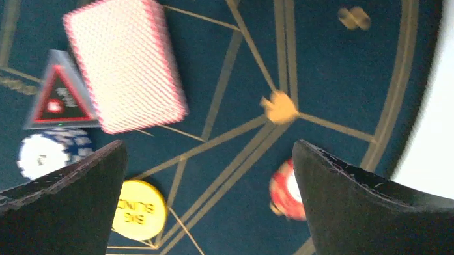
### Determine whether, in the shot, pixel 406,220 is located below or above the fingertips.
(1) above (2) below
2

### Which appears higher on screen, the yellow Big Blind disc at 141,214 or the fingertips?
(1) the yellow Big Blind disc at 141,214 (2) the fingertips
2

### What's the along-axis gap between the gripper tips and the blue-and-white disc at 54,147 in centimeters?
3 centimeters.

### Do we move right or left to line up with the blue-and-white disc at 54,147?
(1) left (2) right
1

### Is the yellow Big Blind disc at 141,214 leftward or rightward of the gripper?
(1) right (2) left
2

